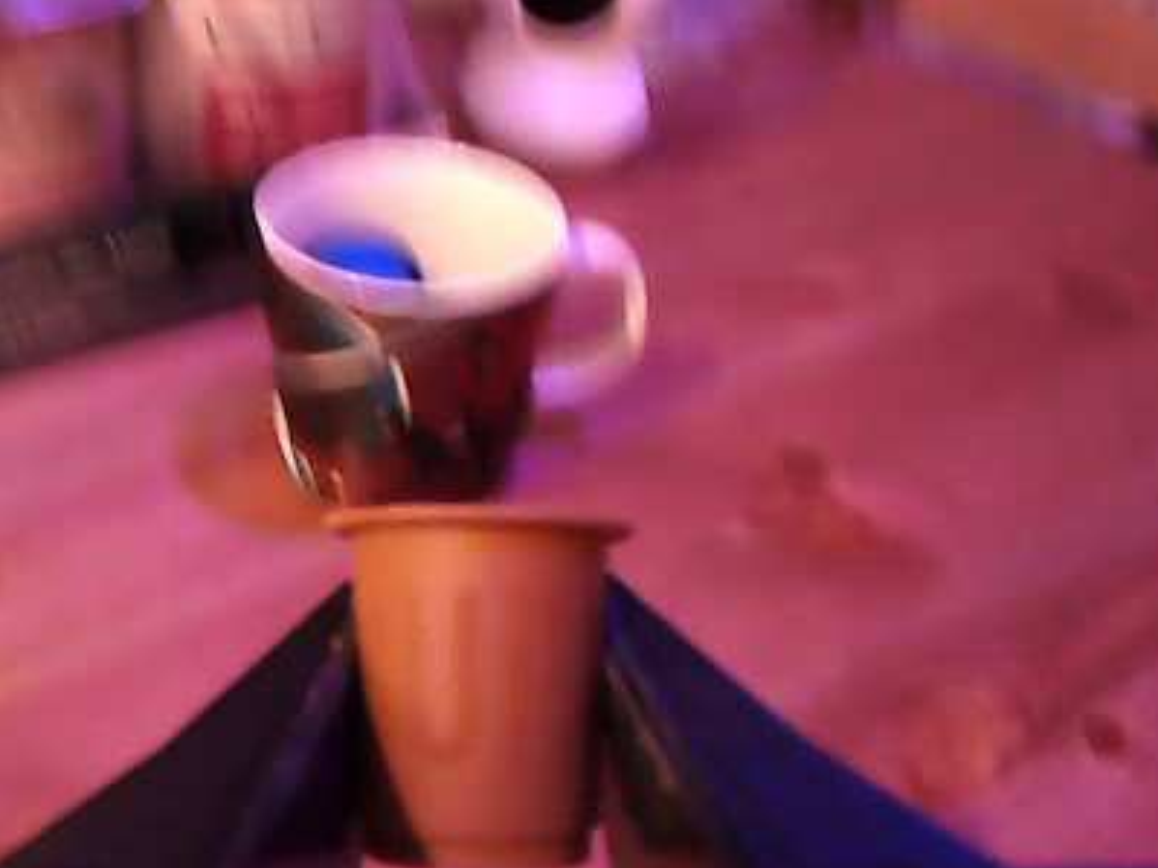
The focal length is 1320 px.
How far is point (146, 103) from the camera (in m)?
0.386
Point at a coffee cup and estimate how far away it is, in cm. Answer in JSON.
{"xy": [419, 335], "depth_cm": 31.3}
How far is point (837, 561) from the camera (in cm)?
35.5
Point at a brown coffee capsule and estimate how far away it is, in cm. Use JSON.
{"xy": [474, 674], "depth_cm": 10.5}
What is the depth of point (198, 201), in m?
0.398
